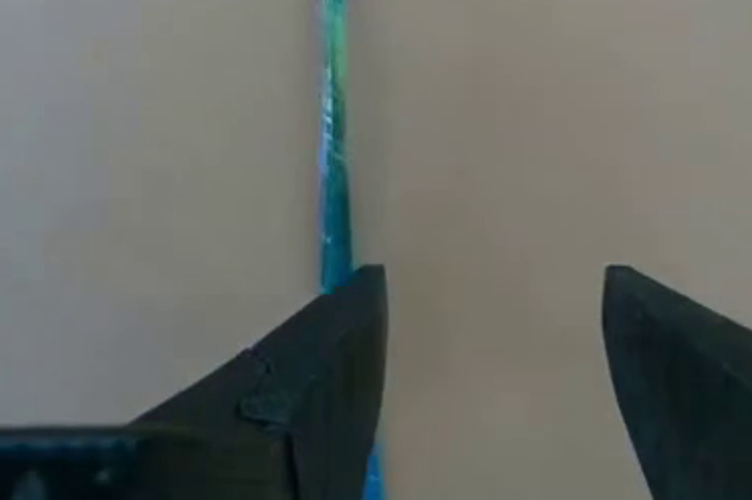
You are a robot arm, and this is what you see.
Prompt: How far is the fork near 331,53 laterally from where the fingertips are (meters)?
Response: 0.032 meters to the left

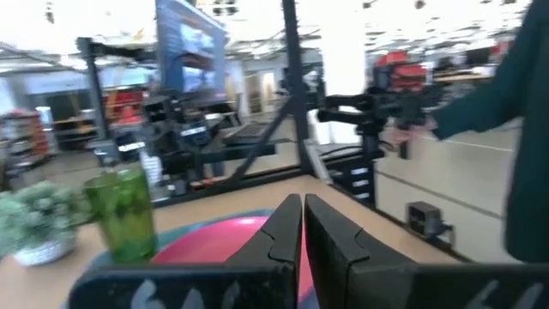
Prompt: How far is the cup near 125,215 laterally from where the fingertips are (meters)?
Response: 0.237 meters to the left

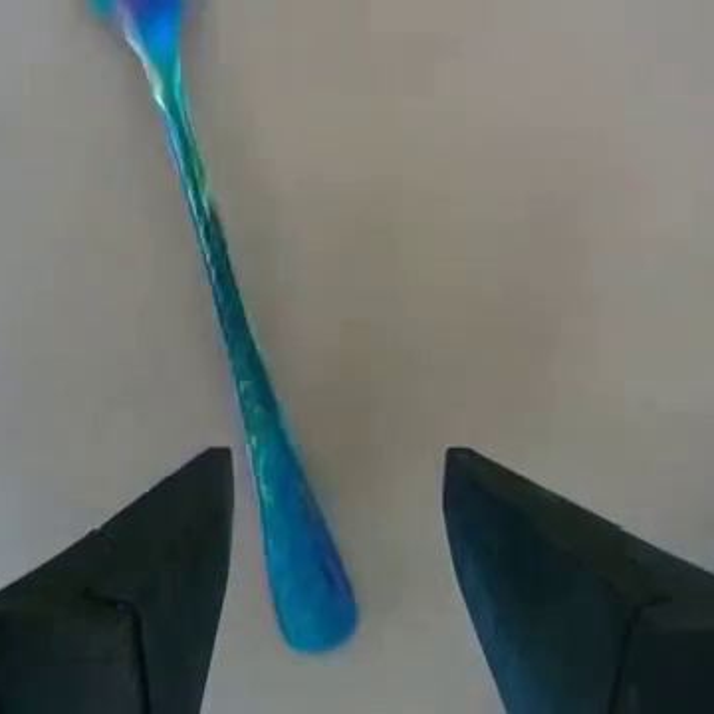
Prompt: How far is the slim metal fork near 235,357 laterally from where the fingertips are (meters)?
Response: 0.019 meters to the left

